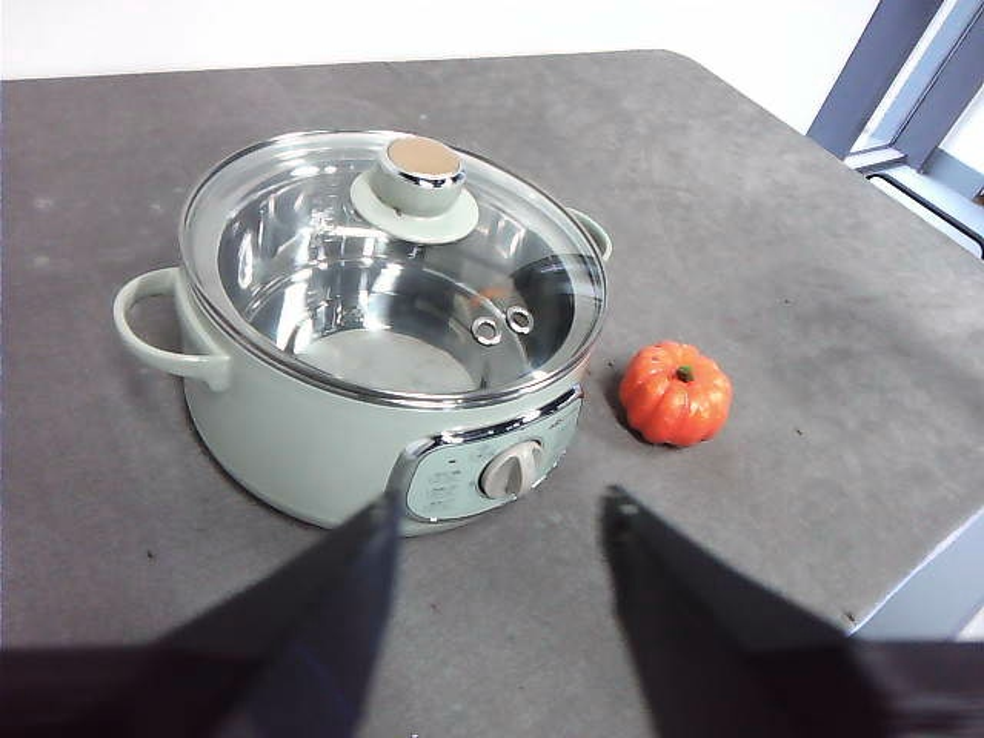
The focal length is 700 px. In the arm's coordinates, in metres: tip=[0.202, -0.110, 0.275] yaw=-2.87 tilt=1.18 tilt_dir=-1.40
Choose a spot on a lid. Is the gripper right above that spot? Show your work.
Lid: pixel (385, 265)
Going straight down, the gripper lands: below the picture
Offset right in the picture ≈ -0.042 m
Offset up in the picture ≈ 0.331 m
Picture right, in the arm's axes = (cos(yaw), sin(yaw)) = (cos(-2.87), sin(-2.87)) = (-0.963, -0.268)
Picture up, in the arm's axes = (-sin(yaw), cos(yaw)) = (0.268, -0.963)
Move = offset right × picture right + offset up × picture up = -0.042 × (-0.963, -0.268) + 0.331 × (0.268, -0.963) = (0.129, -0.307) m
New position = tip + move = (0.202, -0.110) + (0.129, -0.307) = (0.331, -0.417) m
Length of the move = √(0.129² + (-0.307)²) = 0.333 m
Lined up (within 0.02 m)? 0.333 ≥ 0.02, so no
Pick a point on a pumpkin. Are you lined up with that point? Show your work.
Pumpkin: pixel (674, 392)
Going straight down, the gripper lands: below the picture
Offset right in the picture ≈ 0.175 m
Offset up in the picture ≈ 0.273 m
Picture right, in the arm's axes = (cos(yaw), sin(yaw)) = (cos(-2.87), sin(-2.87)) = (-0.963, -0.268)
Picture up, in the arm's axes = (-sin(yaw), cos(yaw)) = (0.268, -0.963)
Move = offset right × picture right + offset up × picture up = 0.175 × (-0.963, -0.268) + 0.273 × (0.268, -0.963) = (-0.095, -0.310) m
New position = tip + move = (0.202, -0.110) + (-0.095, -0.310) = (0.107, -0.420) m
Length of the move = √((-0.095)² + (-0.310)²) = 0.324 m
Lined up (within 0.02 m)? 0.324 ≥ 0.02, so no
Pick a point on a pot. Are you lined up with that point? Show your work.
Pot: pixel (391, 315)
Going straight down, the gripper lands: below the picture
Offset right in the picture ≈ -0.033 m
Offset up in the picture ≈ 0.333 m
Picture right, in the arm's axes = (cos(yaw), sin(yaw)) = (cos(-2.87), sin(-2.87)) = (-0.963, -0.268)
Picture up, in the arm's axes = (-sin(yaw), cos(yaw)) = (0.268, -0.963)
Move = offset right × picture right + offset up × picture up = -0.033 × (-0.963, -0.268) + 0.333 × (0.268, -0.963) = (0.121, -0.312) m
New position = tip + move = (0.202, -0.110) + (0.121, -0.312) = (0.323, -0.422) m
Length of the move = √(0.121² + (-0.312)²) = 0.335 m
Lined up (within 0.02 m)? 0.335 ≥ 0.02, so no
